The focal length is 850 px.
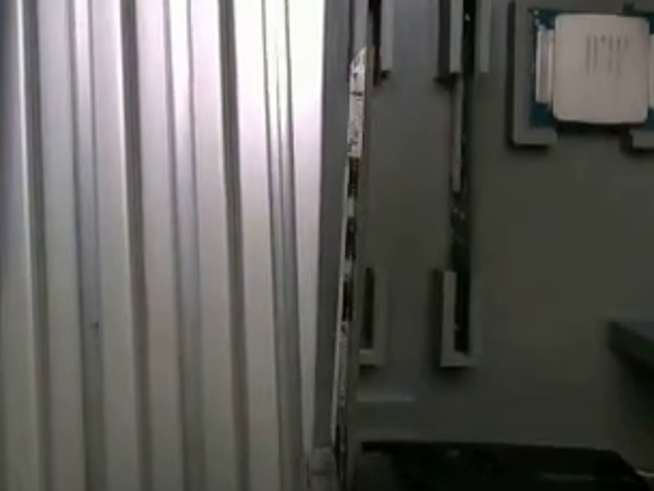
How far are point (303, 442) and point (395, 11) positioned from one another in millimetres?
178

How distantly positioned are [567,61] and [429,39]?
5.4 centimetres

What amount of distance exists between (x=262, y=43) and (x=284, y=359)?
12.9 cm

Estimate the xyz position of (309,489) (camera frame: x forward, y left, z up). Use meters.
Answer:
(0.352, 0.007, -0.098)

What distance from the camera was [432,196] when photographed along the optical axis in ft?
1.117

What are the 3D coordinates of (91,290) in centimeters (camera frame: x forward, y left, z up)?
(34.5, 9.7, -1.8)

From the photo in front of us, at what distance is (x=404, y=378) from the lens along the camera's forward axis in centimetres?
34.6

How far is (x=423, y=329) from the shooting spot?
13.55 inches

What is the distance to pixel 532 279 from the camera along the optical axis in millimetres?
347

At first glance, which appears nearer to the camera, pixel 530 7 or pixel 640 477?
pixel 640 477

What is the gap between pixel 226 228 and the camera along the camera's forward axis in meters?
0.345

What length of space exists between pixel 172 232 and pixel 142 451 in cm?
8.9

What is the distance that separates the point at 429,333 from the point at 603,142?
10.4cm

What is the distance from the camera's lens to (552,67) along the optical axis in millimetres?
328

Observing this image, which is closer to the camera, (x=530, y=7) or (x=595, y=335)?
(x=530, y=7)

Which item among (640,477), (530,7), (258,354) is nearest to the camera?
(640,477)

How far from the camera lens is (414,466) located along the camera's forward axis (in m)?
0.305

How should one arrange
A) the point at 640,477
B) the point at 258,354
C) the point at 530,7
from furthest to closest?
the point at 258,354, the point at 530,7, the point at 640,477

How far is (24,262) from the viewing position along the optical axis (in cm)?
33.8

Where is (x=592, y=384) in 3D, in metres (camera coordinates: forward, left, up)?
(0.352, -0.106, -0.055)

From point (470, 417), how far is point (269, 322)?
0.291ft

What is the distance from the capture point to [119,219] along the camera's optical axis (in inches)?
13.41

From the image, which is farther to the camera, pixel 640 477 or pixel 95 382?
pixel 95 382
